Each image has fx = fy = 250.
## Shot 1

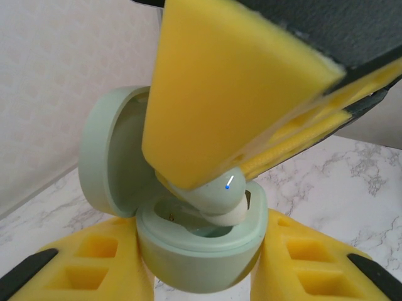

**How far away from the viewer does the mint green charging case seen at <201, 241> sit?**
59 mm

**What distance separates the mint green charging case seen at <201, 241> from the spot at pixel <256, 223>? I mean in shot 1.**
18 mm

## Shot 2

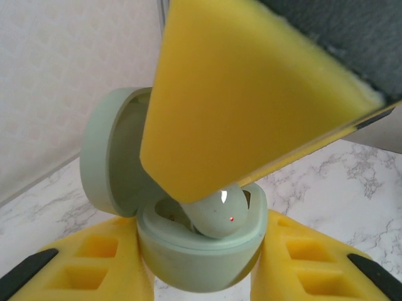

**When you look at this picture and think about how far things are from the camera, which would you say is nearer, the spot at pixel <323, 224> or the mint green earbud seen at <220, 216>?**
the mint green earbud seen at <220, 216>

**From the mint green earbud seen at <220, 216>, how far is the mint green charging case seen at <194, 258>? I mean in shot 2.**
11 mm

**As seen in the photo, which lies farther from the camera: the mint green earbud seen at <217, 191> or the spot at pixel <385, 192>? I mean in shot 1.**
the spot at pixel <385, 192>

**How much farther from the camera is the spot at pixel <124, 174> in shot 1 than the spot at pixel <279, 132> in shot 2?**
43 mm

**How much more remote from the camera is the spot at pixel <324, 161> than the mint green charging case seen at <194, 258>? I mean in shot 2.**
485 mm

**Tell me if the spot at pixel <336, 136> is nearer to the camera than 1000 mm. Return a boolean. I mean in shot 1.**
true

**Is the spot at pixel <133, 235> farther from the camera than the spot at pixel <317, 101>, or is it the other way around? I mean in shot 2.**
the spot at pixel <133, 235>

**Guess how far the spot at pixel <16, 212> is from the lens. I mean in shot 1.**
485 mm

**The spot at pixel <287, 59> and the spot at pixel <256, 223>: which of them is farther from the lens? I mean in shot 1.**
the spot at pixel <256, 223>

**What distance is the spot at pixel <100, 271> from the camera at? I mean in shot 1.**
54 mm

